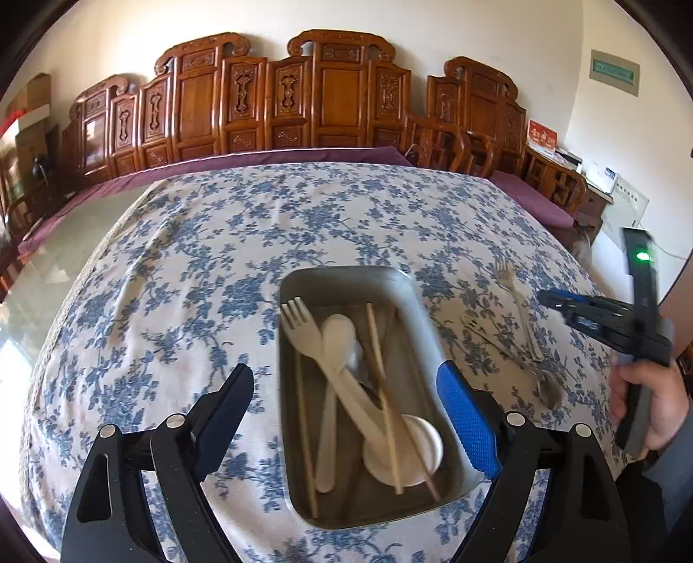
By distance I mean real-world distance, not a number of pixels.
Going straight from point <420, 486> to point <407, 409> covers 2.7 inches.
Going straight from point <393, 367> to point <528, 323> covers 8.1 inches.
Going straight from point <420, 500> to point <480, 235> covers 17.0 inches.
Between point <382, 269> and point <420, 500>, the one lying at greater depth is point <382, 269>.
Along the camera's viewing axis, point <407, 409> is 8.3 inches out.
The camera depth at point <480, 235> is 17.1 inches.
